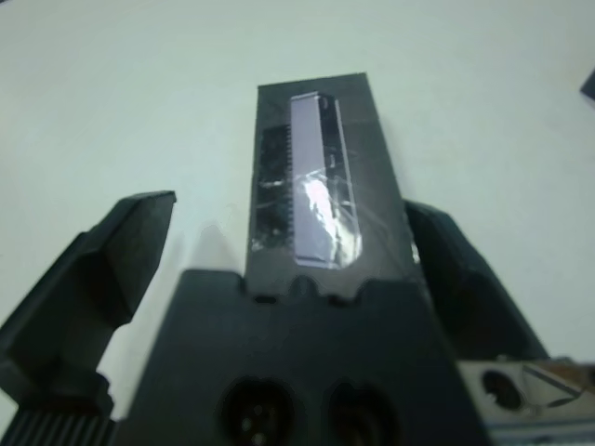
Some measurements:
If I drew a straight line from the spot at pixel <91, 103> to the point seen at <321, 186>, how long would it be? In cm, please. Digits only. 19.8
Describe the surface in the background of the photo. It is a plain, whitish surface.
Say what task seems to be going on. The gripper seems to be grasping or about to pick up a black, box-like object.
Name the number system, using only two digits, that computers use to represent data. Binary
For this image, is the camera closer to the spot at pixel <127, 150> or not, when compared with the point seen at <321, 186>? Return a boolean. false
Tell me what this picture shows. A dark gripper is around a black, box-like object with a light purple and black picture on its face, against a plain whitish surface.
